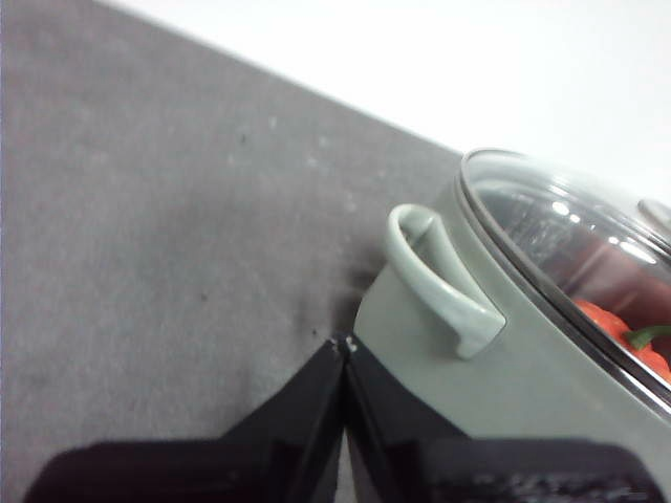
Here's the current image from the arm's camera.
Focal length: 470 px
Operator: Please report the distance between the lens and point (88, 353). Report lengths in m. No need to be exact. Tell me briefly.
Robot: Depth: 0.23 m.
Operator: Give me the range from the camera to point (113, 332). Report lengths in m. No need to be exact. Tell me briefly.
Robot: 0.25 m from the camera.
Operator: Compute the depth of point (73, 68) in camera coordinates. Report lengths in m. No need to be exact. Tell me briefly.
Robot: 0.44 m, roughly.
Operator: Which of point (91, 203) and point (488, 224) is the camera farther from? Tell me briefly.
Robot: Probably point (91, 203).
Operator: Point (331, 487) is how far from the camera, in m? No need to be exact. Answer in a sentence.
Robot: I'd estimate 0.11 m.
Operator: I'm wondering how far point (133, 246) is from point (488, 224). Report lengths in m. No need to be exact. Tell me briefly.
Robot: Somewhere around 0.22 m.
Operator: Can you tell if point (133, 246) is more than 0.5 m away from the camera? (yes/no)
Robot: No.
